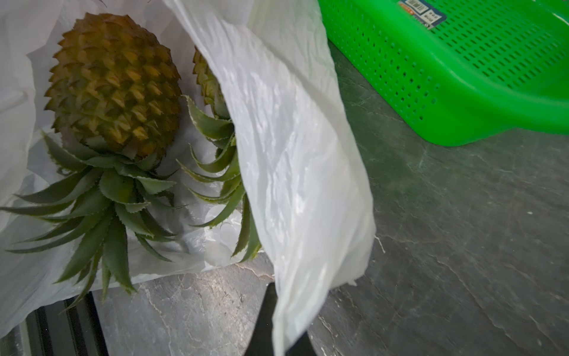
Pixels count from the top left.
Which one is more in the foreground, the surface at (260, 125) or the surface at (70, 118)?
the surface at (260, 125)
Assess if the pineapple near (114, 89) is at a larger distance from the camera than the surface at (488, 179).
no
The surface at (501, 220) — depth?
approx. 16.7 cm
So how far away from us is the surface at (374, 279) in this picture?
approx. 16.7 cm
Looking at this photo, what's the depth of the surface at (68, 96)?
approx. 14.5 cm
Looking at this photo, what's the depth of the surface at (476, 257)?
approx. 16.1 cm
